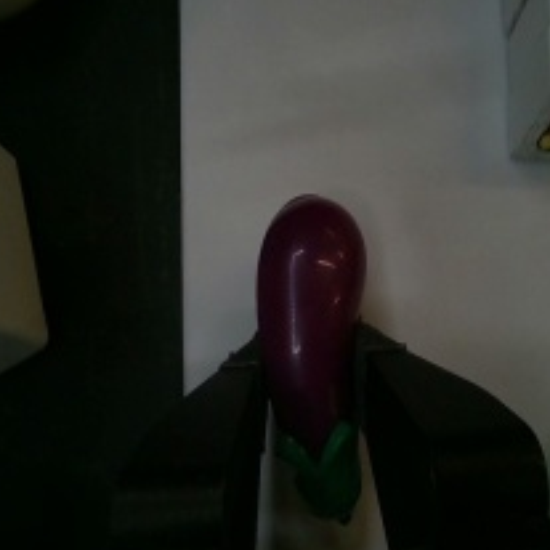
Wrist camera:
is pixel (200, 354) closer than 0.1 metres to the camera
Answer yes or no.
no
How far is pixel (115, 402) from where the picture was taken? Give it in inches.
6.5
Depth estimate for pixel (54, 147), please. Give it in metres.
0.190
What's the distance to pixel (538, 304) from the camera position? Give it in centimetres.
15.3
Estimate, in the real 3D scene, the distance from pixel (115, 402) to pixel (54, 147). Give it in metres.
0.091
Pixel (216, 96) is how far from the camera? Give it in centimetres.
18.4
